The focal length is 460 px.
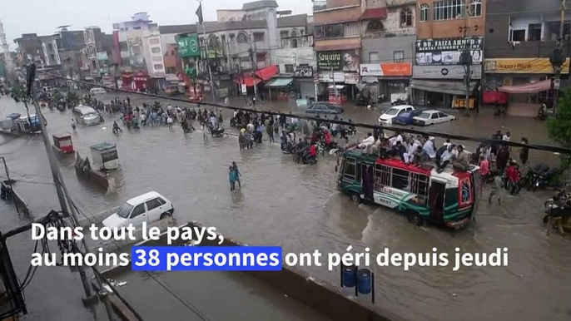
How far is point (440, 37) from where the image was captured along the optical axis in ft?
98.9

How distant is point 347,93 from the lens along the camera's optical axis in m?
37.9

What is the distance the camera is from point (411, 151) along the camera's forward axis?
13664 millimetres

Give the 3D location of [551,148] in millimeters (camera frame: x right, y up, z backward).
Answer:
(2478, 112, -4273)

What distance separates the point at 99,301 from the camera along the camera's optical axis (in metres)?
10.5

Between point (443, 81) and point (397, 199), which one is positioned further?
point (443, 81)

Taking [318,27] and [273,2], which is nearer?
[318,27]

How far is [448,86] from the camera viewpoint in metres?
30.0

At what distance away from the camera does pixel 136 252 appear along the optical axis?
12500 mm

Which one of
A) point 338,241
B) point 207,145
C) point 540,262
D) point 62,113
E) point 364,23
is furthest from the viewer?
point 62,113

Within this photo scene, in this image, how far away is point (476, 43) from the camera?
27.9 metres

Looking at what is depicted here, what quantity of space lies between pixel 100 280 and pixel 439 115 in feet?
73.7

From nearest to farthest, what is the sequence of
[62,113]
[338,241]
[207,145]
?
[338,241]
[207,145]
[62,113]

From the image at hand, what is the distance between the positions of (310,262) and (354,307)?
3.47 meters

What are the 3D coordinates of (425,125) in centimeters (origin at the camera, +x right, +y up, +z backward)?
(818, 201, -2673)

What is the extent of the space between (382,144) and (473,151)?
328 inches

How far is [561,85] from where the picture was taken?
83.3 ft

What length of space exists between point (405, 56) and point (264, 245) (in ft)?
78.1

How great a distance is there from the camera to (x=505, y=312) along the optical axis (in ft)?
30.1

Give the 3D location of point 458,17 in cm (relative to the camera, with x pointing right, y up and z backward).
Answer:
(1086, 903, -2884)

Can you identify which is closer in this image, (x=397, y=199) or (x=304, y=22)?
(x=397, y=199)

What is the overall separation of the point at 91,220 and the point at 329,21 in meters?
27.5

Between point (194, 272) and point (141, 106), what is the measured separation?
3973cm
